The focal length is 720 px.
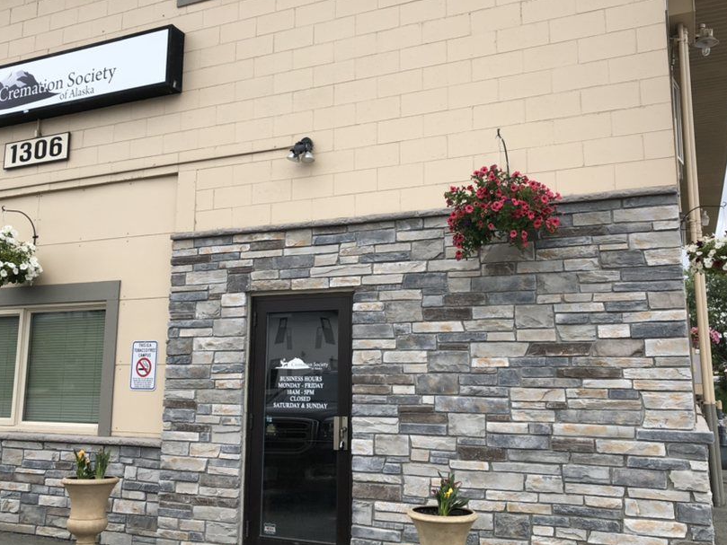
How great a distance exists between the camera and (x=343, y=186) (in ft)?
20.9

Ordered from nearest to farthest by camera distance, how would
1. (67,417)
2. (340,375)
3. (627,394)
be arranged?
(627,394)
(340,375)
(67,417)

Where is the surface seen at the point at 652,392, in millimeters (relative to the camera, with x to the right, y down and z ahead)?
(2029, 844, 5108)

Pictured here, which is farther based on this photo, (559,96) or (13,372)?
(13,372)

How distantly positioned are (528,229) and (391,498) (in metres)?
2.39

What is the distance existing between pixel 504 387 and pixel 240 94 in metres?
3.77

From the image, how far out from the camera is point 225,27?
23.5 ft

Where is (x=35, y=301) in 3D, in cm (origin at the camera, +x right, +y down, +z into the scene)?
(-359, 31, 773)

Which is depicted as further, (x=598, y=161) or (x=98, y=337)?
(x=98, y=337)

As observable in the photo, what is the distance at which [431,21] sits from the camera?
246 inches

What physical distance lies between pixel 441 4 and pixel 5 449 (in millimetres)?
6214

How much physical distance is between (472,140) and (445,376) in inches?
76.9

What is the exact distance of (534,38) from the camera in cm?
587

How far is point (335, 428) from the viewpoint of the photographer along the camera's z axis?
240 inches

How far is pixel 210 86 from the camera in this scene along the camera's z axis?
7.12 metres

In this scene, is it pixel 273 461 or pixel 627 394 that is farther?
pixel 273 461

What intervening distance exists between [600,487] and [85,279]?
5.40m

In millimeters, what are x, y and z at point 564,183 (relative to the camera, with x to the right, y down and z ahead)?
(1567, -694, 5622)

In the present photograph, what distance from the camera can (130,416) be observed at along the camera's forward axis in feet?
23.0

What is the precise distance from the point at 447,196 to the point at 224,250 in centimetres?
236

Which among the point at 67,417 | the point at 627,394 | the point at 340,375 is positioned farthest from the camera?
the point at 67,417

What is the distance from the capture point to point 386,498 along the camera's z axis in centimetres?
576

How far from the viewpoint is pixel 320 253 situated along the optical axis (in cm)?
636
